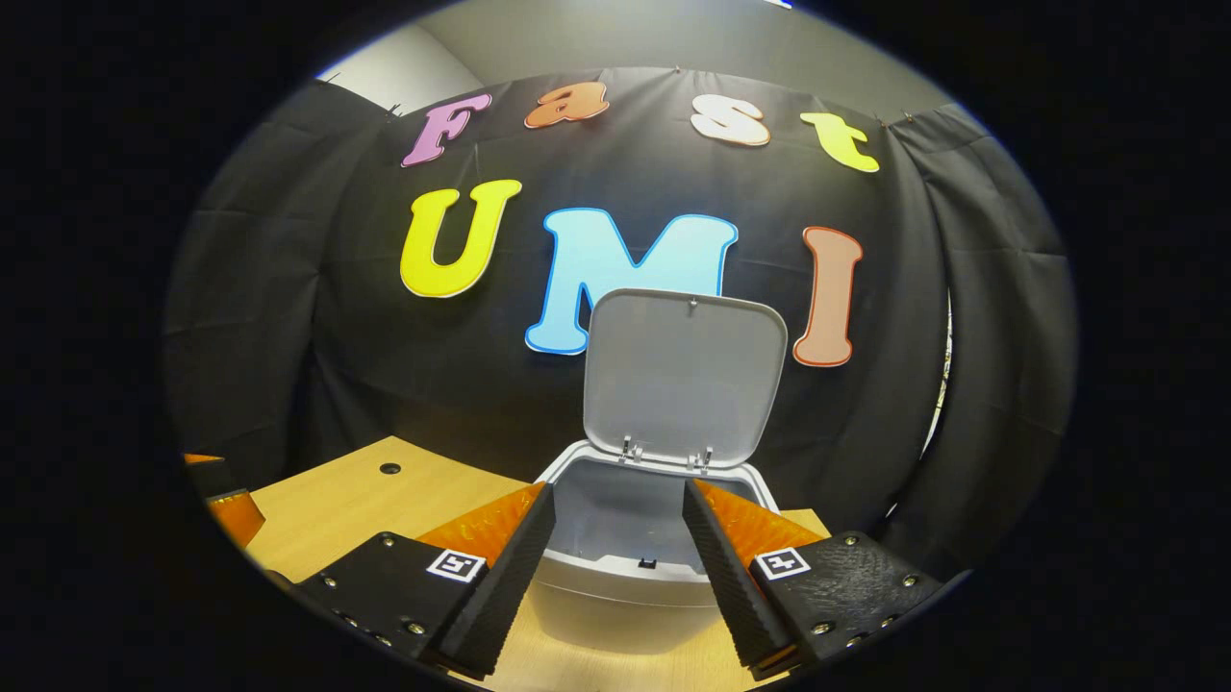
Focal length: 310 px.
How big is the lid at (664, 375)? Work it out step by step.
Real size ≈ 18.6 cm
Edge pixels: (585, 366), (777, 389)
Apparent size = √((777 - 585)² + (389 - 366)²) = 193 px
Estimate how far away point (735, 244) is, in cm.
46.8
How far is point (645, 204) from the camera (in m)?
0.486
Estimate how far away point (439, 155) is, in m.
0.538
